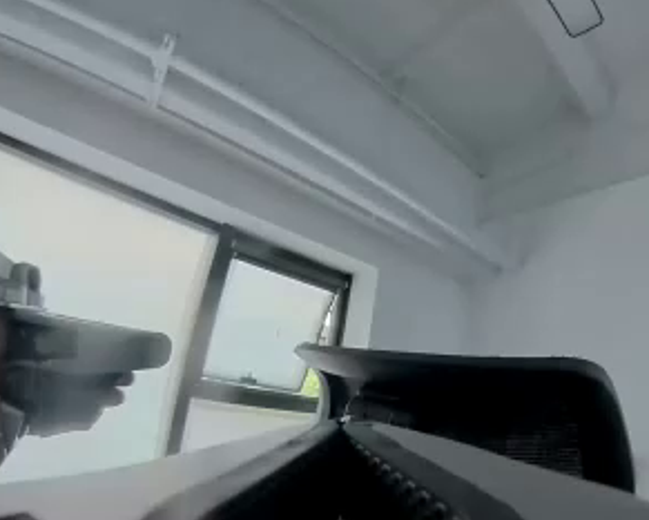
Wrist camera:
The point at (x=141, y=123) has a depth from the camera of 153.9 centimeters.
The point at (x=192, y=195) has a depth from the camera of 166.9 centimeters.
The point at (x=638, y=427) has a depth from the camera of 140.9 centimeters.
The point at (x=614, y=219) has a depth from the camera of 188.7 centimeters.
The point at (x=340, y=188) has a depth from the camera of 182.3 centimeters.
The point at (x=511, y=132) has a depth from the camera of 271.0 centimeters.
